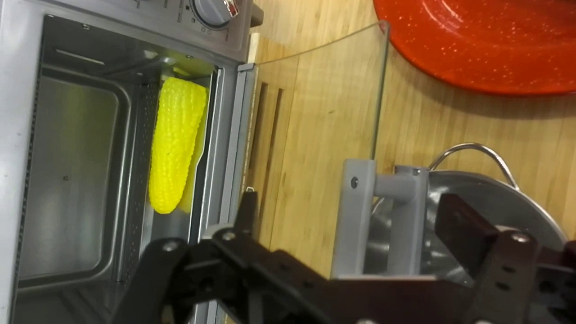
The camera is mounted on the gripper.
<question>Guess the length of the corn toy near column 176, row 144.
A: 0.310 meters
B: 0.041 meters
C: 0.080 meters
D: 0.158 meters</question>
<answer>D</answer>
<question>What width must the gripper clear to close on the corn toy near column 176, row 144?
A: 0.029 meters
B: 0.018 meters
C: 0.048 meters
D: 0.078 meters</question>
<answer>C</answer>
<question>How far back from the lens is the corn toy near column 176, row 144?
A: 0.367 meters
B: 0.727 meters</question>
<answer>A</answer>
